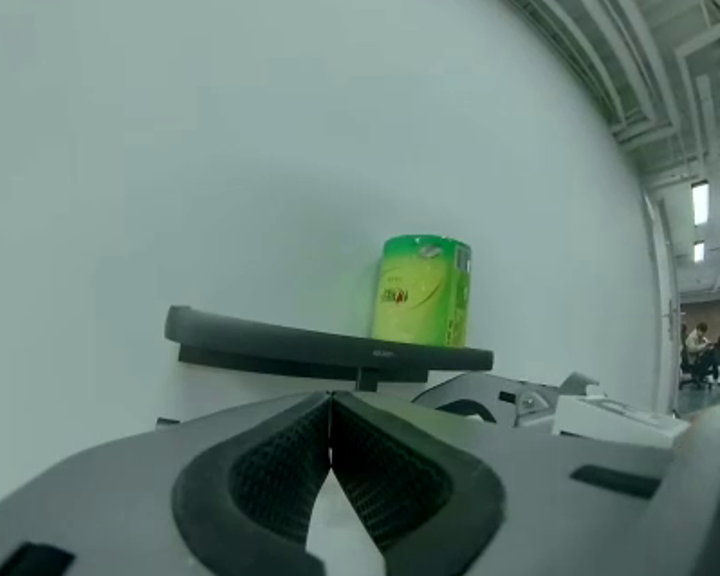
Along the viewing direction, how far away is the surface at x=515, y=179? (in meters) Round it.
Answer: 0.49 m
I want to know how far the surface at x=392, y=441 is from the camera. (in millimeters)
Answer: 75 mm
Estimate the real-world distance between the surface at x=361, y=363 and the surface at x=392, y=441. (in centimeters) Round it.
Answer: 12 cm
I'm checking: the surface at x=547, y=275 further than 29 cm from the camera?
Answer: Yes
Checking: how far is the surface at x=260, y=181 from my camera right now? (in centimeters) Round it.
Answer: 25 cm
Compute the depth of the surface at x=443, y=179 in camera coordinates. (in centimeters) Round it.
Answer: 38 cm
